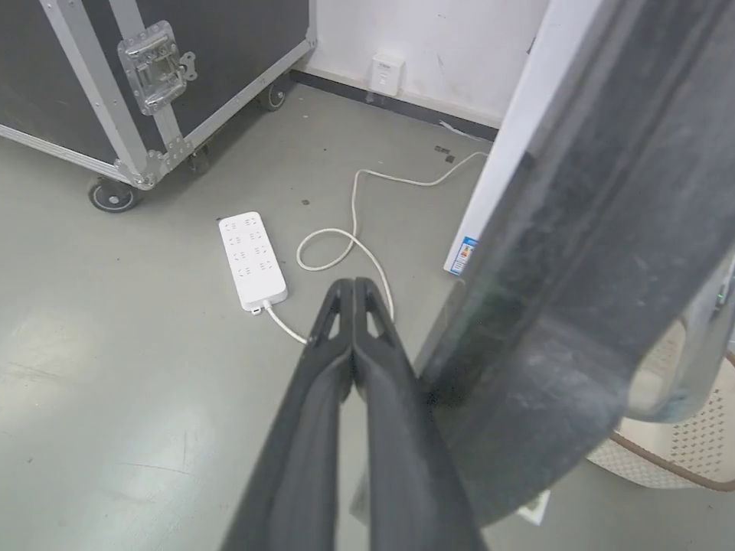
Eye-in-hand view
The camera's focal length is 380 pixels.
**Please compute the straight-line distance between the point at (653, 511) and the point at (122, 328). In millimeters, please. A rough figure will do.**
959

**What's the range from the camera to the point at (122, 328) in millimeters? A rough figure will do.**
701

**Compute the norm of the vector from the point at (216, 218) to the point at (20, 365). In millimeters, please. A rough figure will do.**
467

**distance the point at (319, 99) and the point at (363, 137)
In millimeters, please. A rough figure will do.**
255

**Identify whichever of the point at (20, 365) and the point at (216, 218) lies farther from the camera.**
point at (216, 218)

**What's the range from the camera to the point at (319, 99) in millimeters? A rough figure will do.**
1205

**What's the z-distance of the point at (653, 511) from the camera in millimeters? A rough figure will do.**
576

